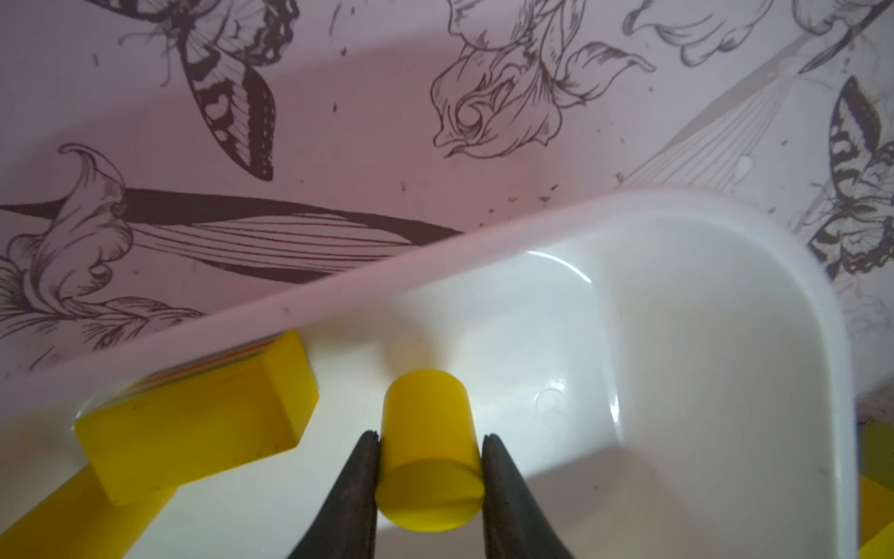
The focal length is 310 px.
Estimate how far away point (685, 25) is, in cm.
11.4
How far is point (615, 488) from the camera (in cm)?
13.8
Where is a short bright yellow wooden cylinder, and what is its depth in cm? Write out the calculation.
Location: (425, 416)
Edges: (381, 451), (478, 451)
Size in the image = 478 - 381 = 97 px
Real size ≈ 2.6 cm
Depth = focal length × real size / size in the image = 310 × 2.6 / 97 = 8.3 cm
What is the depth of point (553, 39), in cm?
11.0
